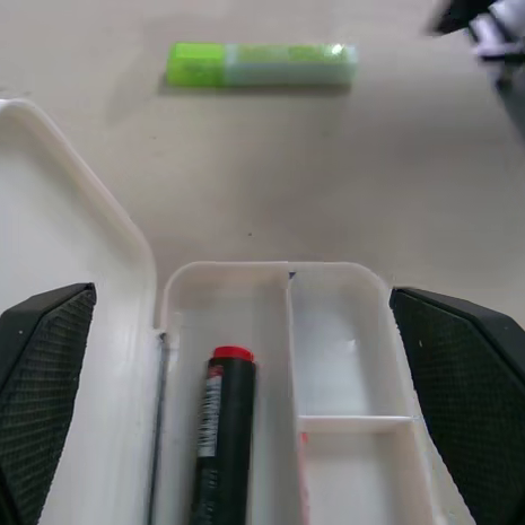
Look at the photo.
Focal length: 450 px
<question>longest dimension the green marker seen at <260, 64>
Report lengths in cm. Number only.</question>
<answer>11.6</answer>
<question>How wide does the green marker seen at <260, 64> measure in cm? Number only.</question>
<answer>2.6</answer>
<question>Is it the red marker seen at <224, 446> or the green marker seen at <260, 64> that's closer to the camera?</question>
<answer>red marker</answer>
